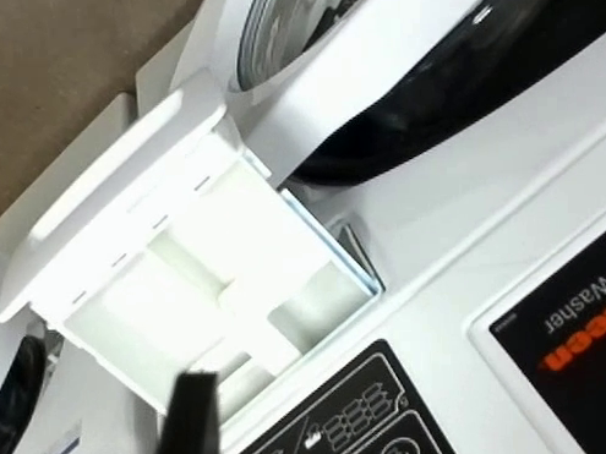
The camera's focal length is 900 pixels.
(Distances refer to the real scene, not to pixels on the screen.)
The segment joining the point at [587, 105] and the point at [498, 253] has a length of 0.087 m.
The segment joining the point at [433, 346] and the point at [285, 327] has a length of 0.086 m.
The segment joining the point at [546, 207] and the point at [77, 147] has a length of 0.748 m.
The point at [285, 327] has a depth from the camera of 0.433 m.
